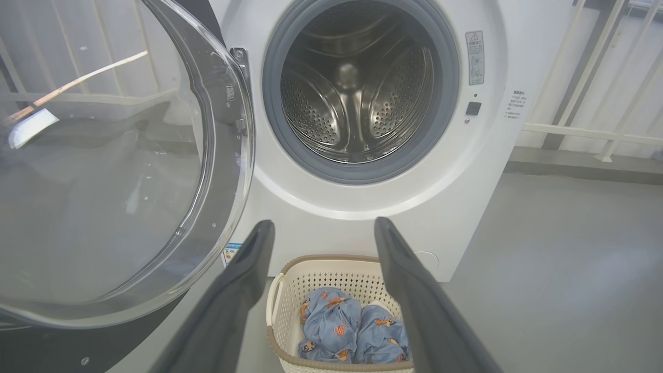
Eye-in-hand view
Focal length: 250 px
Report the depth value at the spot at pixel x=290, y=41. Roughly 37.9 centimeters
the spot at pixel x=463, y=52 further than 21 centimeters from cam
(Y/N) Y
Distance of the spot at pixel x=466, y=190 from the lens? Roughly 50.6 centimeters
whether the spot at pixel x=570, y=224 is farther from the viewer than the spot at pixel x=525, y=353
(Y/N) Y
Can you tell if the spot at pixel x=321, y=281 is more than 90 centimeters away from the camera? (Y/N) N
Quick one: depth of the spot at pixel x=611, y=117? Roughly 119.0 centimeters
